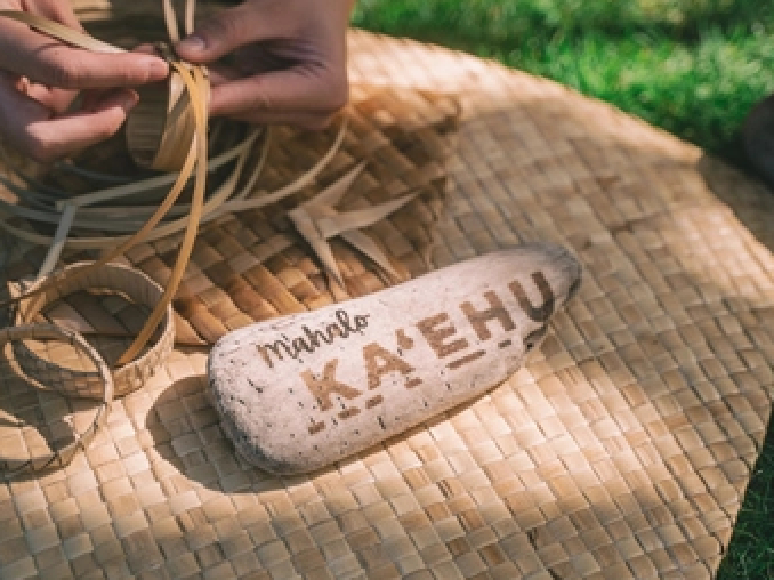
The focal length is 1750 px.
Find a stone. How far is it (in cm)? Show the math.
Location: (382, 359)
Endpoints: (222, 423), (578, 277)
Size in the image = sqrt((578 - 222)^2 + (423 - 277)^2) = 385 px
Physical size: about 17.0 cm
Distance from the camera = focal length * physical size / size in the image = 1750 * 17.0 / 385 = 77.3 cm
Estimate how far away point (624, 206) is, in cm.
90.2
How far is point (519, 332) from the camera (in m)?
0.80
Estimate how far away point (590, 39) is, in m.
1.08
